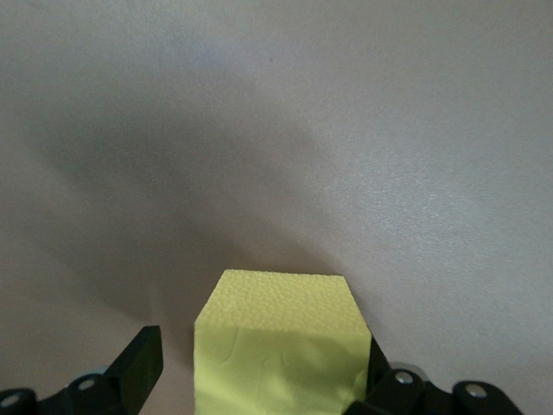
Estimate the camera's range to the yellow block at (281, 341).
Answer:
0.110 m.
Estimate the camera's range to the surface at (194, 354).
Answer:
0.112 m.
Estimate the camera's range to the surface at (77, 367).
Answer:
0.177 m.
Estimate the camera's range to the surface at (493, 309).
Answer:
0.167 m.
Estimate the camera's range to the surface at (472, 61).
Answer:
0.151 m.
